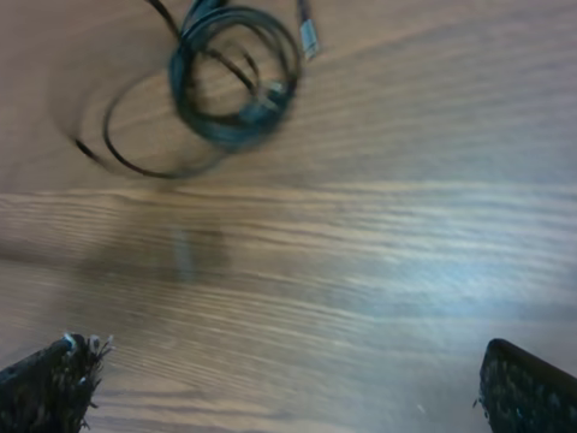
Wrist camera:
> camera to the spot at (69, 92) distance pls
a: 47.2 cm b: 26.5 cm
a
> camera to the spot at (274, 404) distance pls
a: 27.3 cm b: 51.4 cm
a
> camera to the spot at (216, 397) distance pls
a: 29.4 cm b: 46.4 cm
a
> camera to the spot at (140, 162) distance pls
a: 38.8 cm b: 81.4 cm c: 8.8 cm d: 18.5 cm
a
